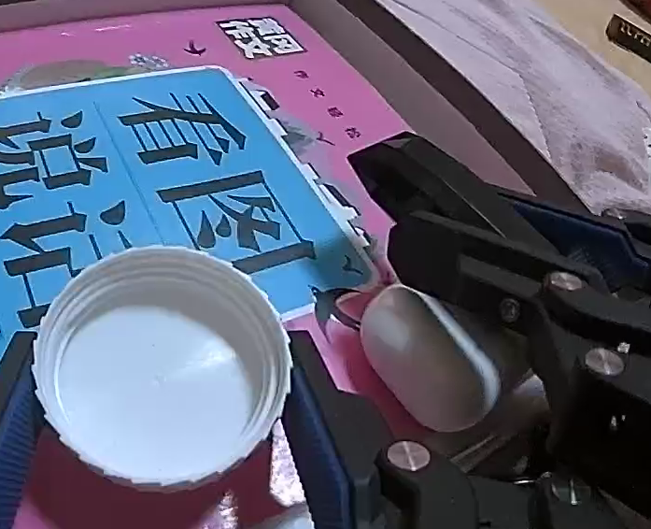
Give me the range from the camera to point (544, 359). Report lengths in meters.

0.101 meters

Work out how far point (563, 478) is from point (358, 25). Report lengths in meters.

0.214 meters

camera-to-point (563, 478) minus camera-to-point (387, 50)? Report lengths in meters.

-0.152 meters

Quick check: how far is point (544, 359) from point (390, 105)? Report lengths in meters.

0.159 meters

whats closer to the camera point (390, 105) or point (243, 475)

point (243, 475)

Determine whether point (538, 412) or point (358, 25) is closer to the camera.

point (538, 412)

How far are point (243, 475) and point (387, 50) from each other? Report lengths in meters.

0.181 meters

